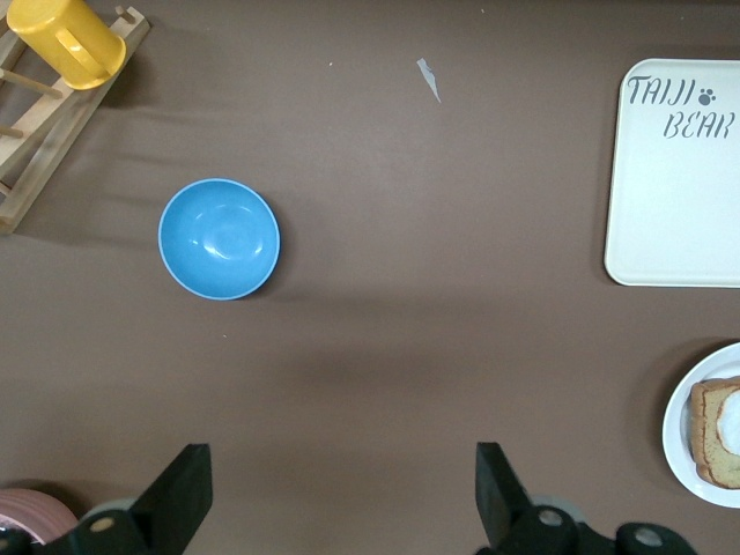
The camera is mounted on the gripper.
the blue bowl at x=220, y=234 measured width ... 13.2 centimeters
